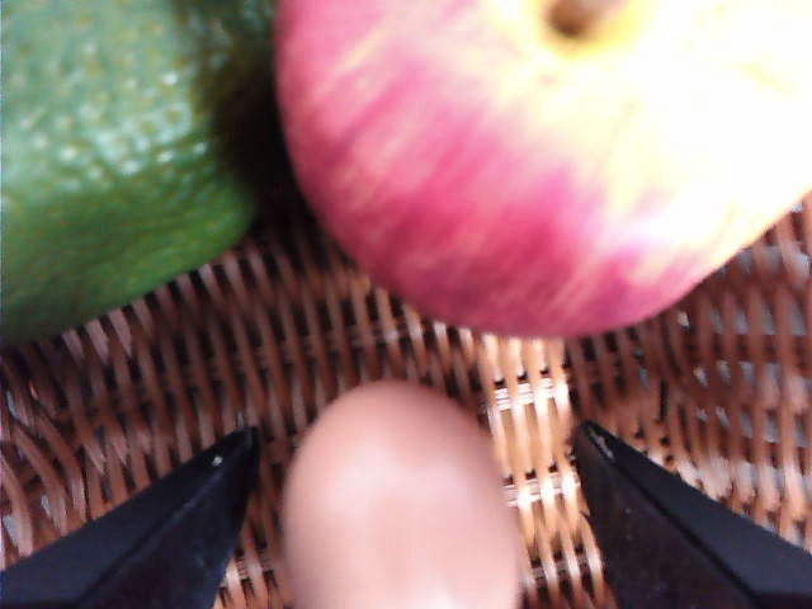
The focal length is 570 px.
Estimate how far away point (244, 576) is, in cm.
13.0
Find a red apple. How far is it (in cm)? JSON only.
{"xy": [539, 168], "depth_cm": 5.2}
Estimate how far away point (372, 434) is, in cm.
9.5
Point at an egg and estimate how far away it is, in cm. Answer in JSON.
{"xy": [399, 520], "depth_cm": 8.8}
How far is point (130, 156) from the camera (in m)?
0.072
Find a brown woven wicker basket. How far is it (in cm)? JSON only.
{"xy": [258, 336], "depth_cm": 12.4}
